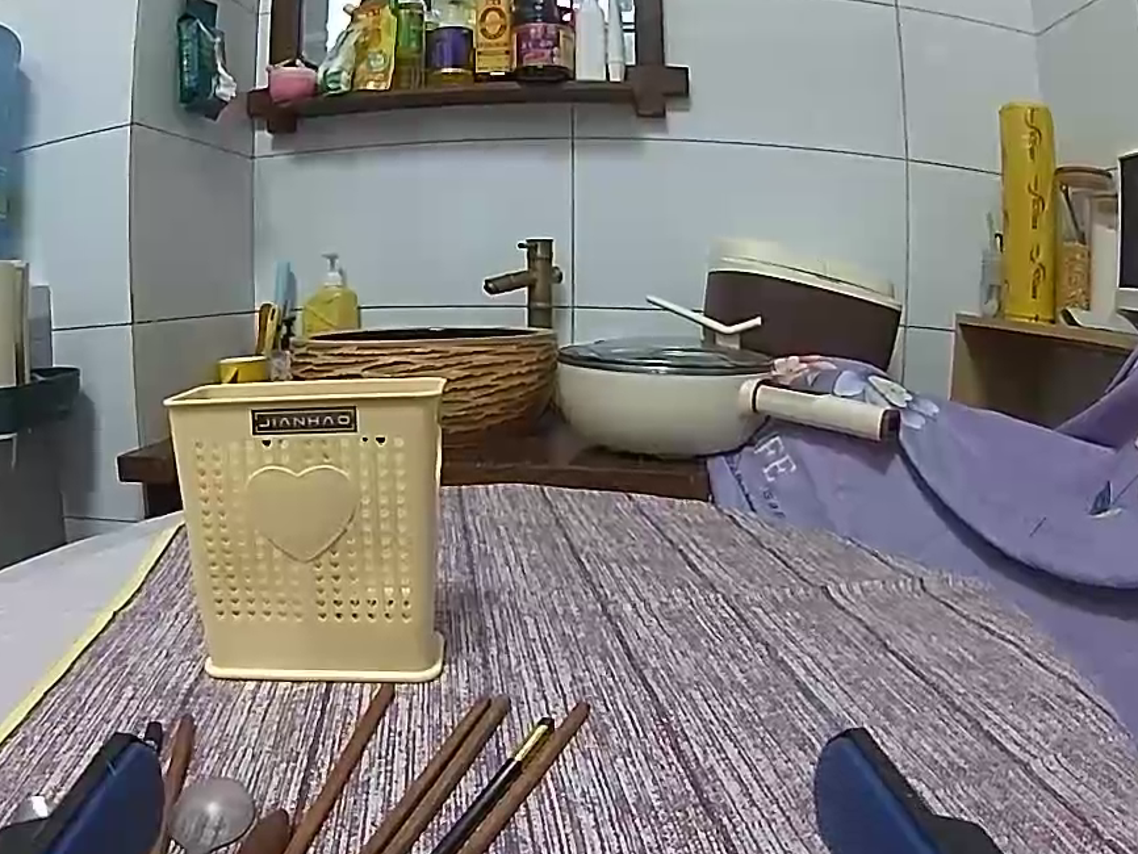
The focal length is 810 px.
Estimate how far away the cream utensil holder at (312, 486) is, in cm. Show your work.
Actual span ~ 13.1 cm
Edges: (188, 529), (436, 529)
Span in pixels = 436 - 188 = 248 px
Depth = focal length * actual span / span in pixels = 810 * 13.1 / 248 = 42.8 cm
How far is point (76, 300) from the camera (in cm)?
107.9
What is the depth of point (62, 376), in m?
1.01
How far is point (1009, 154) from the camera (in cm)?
100.6
